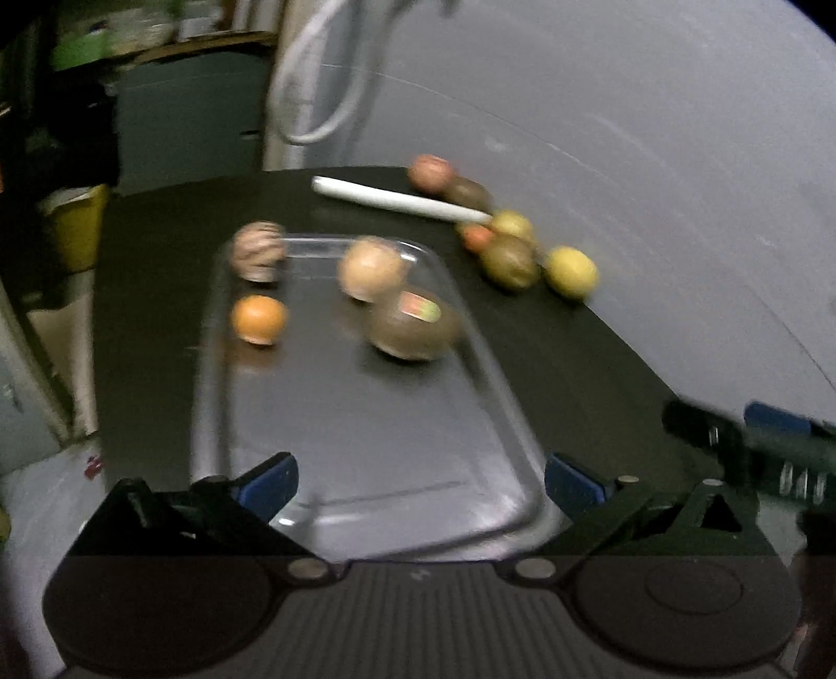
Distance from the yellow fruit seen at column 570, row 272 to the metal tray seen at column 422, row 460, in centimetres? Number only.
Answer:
26.6
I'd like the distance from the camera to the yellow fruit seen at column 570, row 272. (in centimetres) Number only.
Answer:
38.3
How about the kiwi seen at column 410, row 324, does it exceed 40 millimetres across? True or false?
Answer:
True.
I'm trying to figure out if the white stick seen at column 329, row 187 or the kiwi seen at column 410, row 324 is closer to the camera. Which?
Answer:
kiwi
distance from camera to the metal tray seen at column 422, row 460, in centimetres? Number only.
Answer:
23.1
